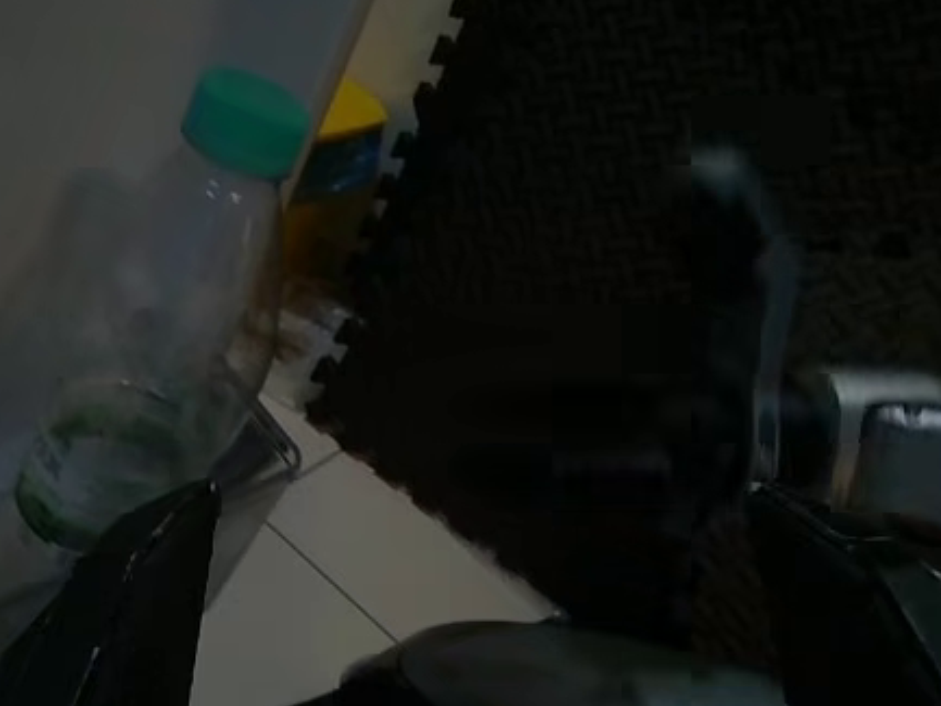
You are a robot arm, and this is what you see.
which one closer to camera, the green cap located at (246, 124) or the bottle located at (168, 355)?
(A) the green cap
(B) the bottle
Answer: A
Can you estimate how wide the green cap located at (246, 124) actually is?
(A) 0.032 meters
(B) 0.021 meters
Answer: A
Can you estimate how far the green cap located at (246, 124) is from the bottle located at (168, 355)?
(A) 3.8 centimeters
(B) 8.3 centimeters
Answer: B
